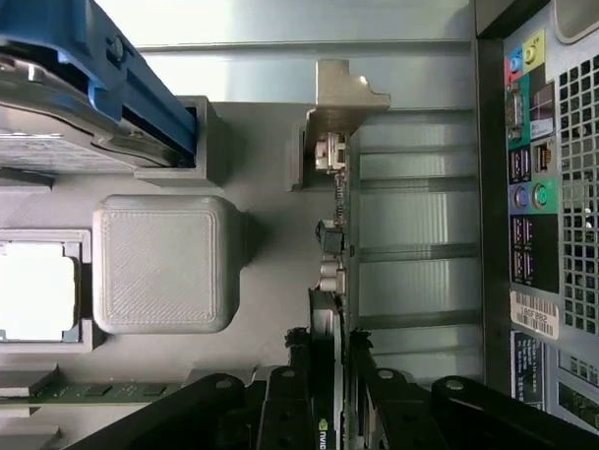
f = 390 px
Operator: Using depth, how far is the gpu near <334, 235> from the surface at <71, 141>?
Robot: About 0.093 m.
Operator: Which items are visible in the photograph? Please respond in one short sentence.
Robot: The photograph shows black gripper fingers, an expansion card with a metal bracket, a grey block with rounded corners, a blue and metallic component, a processor-like square, a green circuit board, and a computer case with colourful ports.
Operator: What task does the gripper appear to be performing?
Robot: The gripper appears to be handling a computer expansion card, possibly to place it in or remove it from a holder.
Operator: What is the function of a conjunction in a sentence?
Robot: A conjunction joins words, phrases, or clauses together.
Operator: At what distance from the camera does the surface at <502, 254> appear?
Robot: About 0.211 m.
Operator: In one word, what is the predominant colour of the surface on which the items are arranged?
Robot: Grey.
